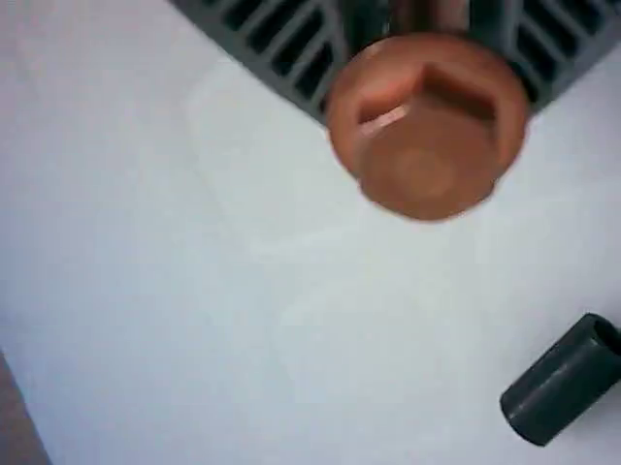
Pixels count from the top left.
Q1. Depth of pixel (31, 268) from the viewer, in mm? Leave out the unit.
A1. 198

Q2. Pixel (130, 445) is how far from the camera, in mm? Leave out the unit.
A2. 198

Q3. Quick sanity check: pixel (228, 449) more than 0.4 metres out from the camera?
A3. No.

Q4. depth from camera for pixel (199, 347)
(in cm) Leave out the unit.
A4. 21.4

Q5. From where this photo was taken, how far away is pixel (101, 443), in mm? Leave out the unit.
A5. 195

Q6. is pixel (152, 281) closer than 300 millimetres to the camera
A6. Yes.

